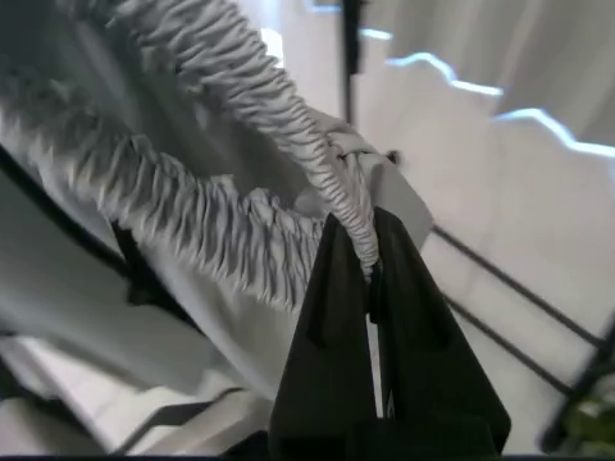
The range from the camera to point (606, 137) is 111.2 centimetres.
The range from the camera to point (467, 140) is 123.2 centimetres.
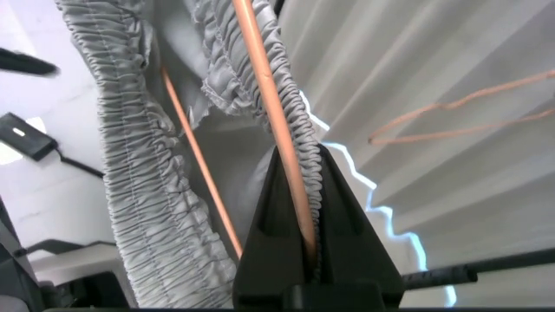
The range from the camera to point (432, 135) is 108.6 centimetres.
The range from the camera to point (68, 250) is 76.0 centimetres.
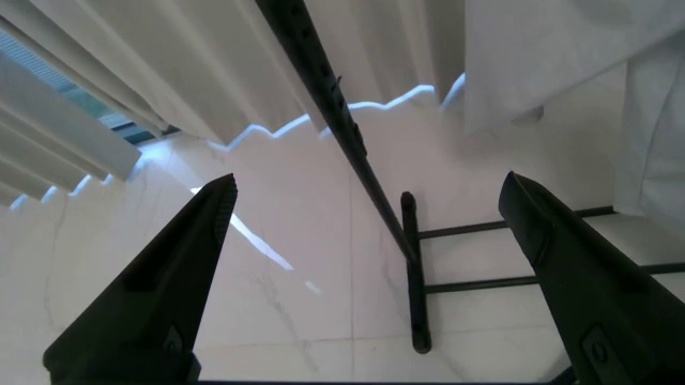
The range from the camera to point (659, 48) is 36.5 centimetres.
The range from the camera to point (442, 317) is 79.8 centimetres.
